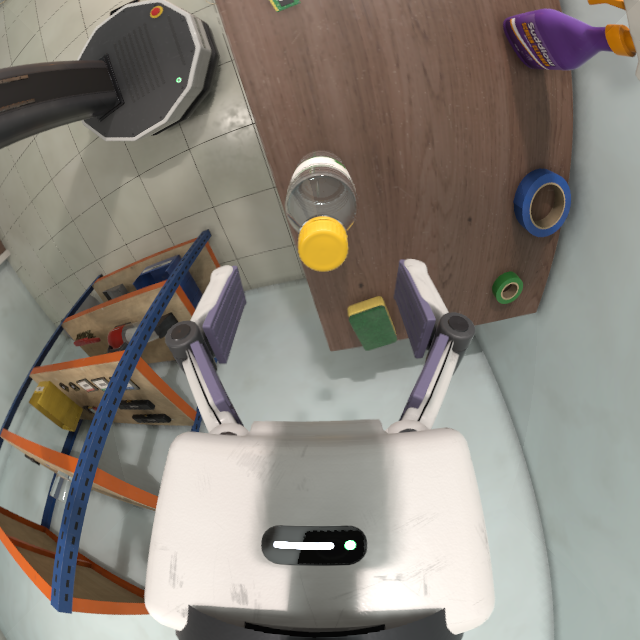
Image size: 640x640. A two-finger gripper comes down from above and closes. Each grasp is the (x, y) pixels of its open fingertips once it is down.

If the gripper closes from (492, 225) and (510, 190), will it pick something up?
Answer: No

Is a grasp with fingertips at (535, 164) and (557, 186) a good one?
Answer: No

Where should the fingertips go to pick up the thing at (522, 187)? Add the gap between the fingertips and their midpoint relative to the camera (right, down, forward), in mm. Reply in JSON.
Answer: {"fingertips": [[523, 234], [534, 214]], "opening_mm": 42, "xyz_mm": [345, -158, 346]}

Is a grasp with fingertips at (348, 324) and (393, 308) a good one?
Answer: Yes

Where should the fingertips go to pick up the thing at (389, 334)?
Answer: [[350, 328], [394, 314]]

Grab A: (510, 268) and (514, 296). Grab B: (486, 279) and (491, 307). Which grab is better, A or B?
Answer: A

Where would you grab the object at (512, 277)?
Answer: [[490, 299], [522, 272]]

